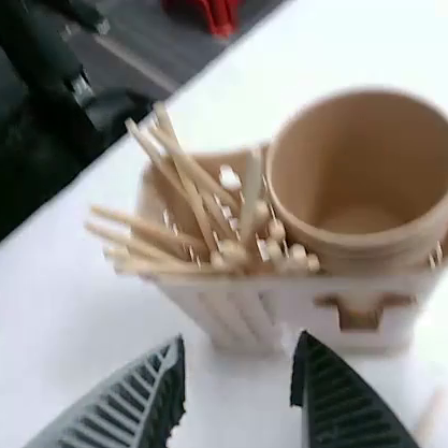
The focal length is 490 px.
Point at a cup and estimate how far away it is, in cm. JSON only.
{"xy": [365, 165], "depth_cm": 21.9}
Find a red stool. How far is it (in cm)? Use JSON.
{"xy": [227, 18], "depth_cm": 136.9}
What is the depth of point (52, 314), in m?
0.383
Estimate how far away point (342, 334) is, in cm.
28.3
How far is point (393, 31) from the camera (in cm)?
40.4
